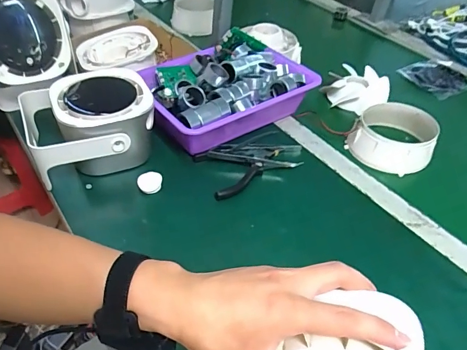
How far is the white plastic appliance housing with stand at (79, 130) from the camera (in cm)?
59.4
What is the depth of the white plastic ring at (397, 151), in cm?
62.5
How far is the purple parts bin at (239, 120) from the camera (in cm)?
66.6
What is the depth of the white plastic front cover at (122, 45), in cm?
69.6
